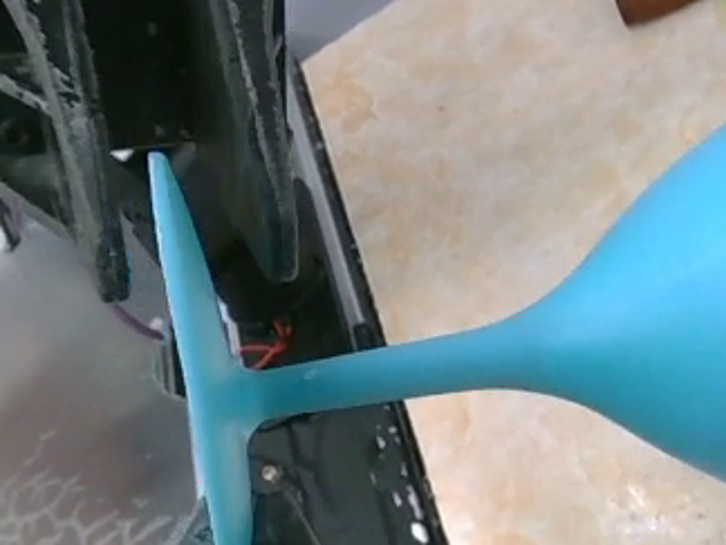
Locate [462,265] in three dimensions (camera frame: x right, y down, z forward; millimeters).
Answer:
(56, -3, 519)

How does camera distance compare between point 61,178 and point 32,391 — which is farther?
point 32,391

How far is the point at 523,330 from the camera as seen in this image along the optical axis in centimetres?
13.3

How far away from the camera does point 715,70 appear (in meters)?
0.517

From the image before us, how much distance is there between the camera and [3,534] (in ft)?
1.839

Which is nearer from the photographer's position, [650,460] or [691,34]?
[650,460]

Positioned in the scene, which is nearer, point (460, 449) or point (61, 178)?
point (61, 178)

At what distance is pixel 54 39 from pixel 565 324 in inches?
3.66

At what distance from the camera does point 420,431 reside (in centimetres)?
46.2

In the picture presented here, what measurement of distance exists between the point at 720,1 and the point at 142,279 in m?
0.420

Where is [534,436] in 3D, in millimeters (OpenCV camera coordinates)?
(83, 80, 429)

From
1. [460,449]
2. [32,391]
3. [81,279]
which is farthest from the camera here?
[81,279]

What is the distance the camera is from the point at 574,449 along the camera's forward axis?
0.415 metres

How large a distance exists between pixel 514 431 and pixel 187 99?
0.940 ft

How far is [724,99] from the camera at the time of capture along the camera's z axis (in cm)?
50.0

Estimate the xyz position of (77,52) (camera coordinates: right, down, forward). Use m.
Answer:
(-0.047, -0.036, 0.146)

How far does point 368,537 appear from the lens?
17.12 inches

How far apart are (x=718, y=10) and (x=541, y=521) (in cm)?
32.1

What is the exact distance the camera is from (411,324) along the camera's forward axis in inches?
20.14

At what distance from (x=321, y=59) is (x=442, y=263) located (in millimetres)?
270

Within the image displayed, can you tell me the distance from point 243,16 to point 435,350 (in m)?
0.068

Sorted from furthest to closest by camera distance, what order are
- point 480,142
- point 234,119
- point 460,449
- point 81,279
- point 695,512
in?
point 81,279, point 480,142, point 460,449, point 695,512, point 234,119

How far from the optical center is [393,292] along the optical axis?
534 millimetres
